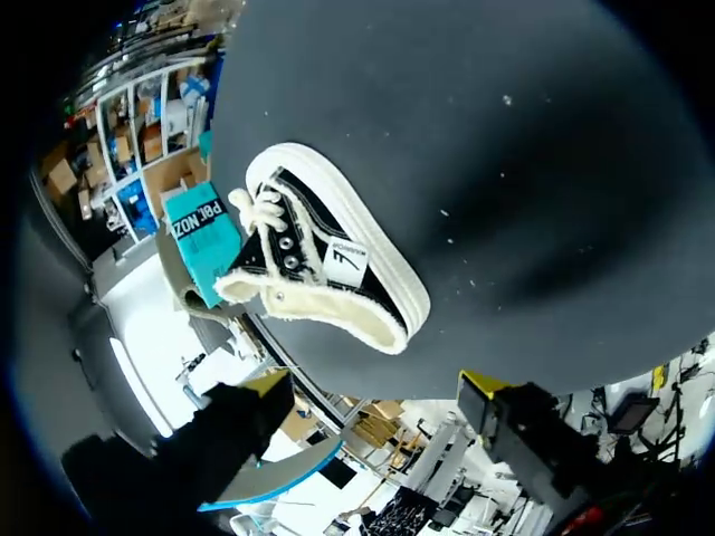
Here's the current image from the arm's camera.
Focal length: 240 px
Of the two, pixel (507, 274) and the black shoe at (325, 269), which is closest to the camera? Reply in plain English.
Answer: The closer one is pixel (507, 274).
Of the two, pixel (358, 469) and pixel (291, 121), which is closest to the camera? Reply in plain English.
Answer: The closer one is pixel (291, 121).
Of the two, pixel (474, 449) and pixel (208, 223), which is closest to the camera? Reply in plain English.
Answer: The closer one is pixel (208, 223).
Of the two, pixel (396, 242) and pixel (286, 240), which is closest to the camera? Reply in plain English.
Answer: The closer one is pixel (286, 240).
